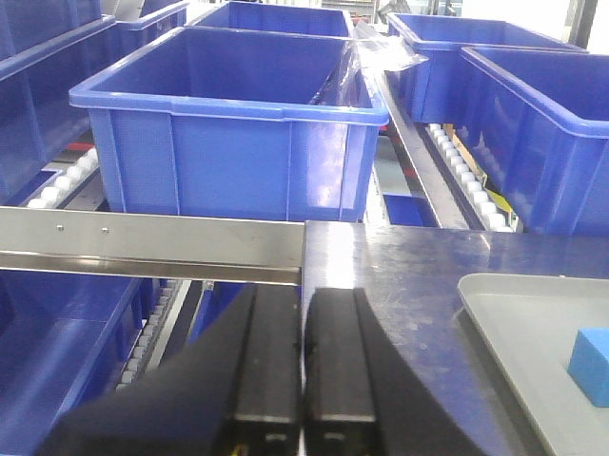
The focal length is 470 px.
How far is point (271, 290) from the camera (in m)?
0.114
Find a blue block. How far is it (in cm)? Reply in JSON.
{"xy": [592, 366], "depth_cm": 29.5}
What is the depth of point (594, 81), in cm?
89.9
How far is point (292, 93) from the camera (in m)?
0.930
